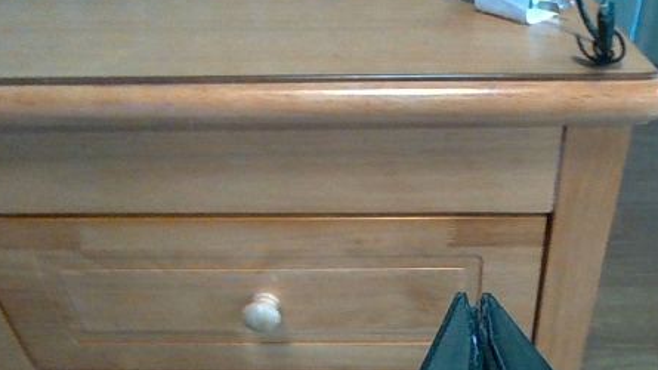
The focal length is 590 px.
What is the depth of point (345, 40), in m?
0.35
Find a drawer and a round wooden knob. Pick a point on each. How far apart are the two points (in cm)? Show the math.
Drawer: at (96, 293), depth ≈ 39.9 cm
Round wooden knob: at (260, 315), depth ≈ 38.2 cm
Gap in the image plane ≈ 11.8 cm
Depth gap = 39.9 − 38.2 = 1.7 cm
Distance = √(gap in the image plane² + depth gap²) = √(11.8² + 1.7²) = 11.9 cm
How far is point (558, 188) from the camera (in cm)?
34.6
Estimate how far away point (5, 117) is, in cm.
31.2
